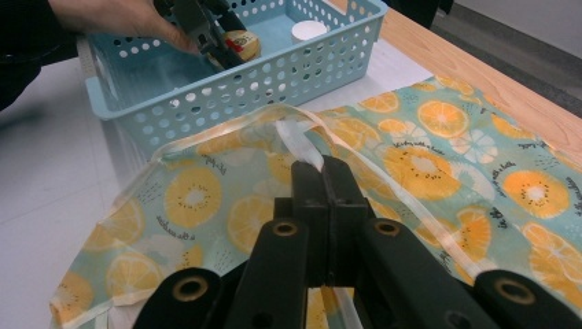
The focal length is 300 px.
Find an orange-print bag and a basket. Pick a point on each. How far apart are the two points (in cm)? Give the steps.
Orange-print bag: at (459, 174), depth ~ 27.1 cm
Basket: at (137, 81), depth ~ 38.5 cm
Gap across the image ~ 37.1 cm
Depth gap = 38.5 - 27.1 = 11.4 cm
Distance = sqrt(gap across the image**2 + depth gap**2) = sqrt(37.1**2 + 11.4**2) = 38.8 cm
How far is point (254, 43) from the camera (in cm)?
38.0
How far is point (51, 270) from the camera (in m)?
0.244
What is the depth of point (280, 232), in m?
0.072
